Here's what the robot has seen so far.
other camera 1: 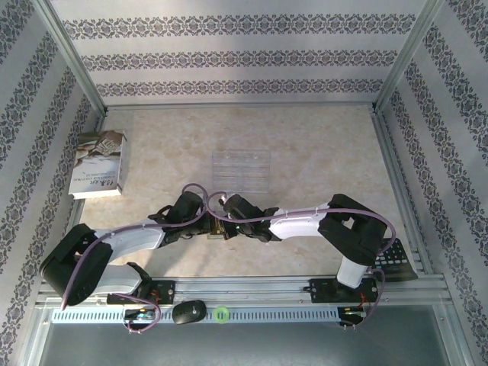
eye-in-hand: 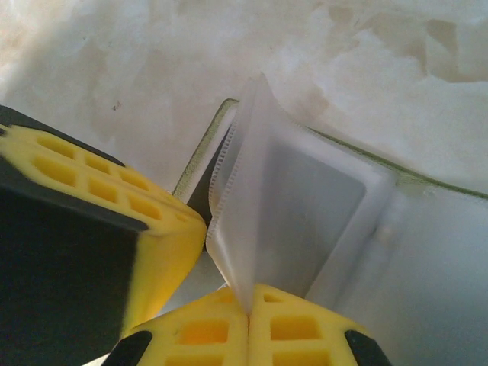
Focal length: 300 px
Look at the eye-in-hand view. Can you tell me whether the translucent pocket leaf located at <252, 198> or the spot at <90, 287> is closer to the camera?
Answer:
spot at <90, 287>
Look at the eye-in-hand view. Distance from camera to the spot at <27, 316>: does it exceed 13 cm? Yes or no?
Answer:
No.
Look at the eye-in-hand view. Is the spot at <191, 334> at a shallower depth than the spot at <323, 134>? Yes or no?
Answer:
Yes.
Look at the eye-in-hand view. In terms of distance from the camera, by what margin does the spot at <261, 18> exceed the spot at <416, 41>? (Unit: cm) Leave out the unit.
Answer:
2.5
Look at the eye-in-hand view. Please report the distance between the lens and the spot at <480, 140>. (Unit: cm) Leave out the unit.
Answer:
9.4
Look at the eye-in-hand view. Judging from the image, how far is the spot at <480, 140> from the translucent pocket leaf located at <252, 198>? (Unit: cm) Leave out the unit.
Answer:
7.5
